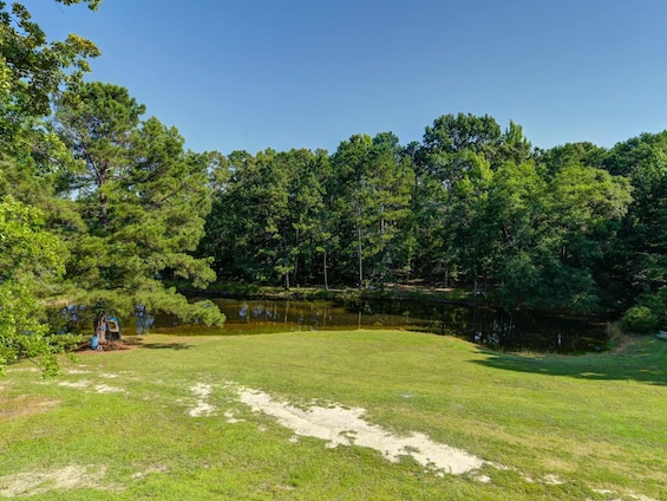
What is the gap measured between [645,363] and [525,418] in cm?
1115

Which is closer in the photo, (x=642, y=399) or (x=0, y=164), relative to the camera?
(x=642, y=399)

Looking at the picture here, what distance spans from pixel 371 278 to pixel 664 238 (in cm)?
2787

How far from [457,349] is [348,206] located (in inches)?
1205

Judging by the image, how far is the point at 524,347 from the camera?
21889 mm

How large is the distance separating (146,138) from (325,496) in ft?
57.1

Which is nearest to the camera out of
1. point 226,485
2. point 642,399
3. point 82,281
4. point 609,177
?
point 226,485

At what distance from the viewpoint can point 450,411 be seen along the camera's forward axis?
930cm

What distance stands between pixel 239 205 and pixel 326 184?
11.3 metres

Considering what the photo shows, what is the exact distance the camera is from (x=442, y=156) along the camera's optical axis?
61702mm

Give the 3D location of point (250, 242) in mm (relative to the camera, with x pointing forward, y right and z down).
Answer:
(50058, -10484, -990)

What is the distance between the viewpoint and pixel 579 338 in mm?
24562

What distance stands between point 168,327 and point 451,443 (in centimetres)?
2275

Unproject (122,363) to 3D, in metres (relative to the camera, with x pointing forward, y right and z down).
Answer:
(14.51, -7.72, 4.12)

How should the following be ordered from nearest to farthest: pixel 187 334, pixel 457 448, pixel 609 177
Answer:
pixel 457 448 < pixel 187 334 < pixel 609 177

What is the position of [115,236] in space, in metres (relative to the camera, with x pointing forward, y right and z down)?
(16.26, -8.94, -0.56)

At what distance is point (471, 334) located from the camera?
2539 cm

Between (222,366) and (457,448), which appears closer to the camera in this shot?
(457,448)

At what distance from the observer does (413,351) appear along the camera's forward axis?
1837 cm

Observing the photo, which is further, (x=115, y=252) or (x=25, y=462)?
(x=115, y=252)

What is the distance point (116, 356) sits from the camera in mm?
16020

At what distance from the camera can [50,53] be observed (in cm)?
803

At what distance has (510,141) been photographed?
68088 millimetres
